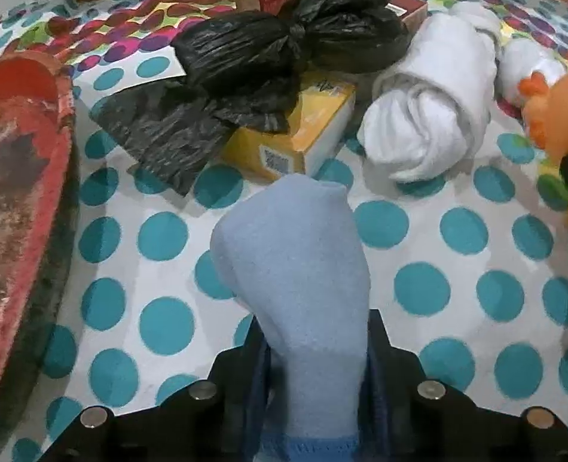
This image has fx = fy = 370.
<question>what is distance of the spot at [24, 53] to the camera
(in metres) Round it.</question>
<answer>Estimated at 0.20 metres.</answer>
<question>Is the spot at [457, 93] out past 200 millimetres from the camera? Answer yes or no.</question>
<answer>No</answer>
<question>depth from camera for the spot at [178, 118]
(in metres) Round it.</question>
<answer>The camera is 0.14 metres from the spot at [178, 118].</answer>
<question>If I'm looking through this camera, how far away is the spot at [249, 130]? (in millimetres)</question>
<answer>Around 148 millimetres.</answer>
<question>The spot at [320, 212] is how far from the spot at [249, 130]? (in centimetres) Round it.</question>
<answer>I get 6 centimetres.</answer>
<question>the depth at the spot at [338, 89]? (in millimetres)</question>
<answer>The camera is 159 millimetres from the spot at [338, 89].</answer>
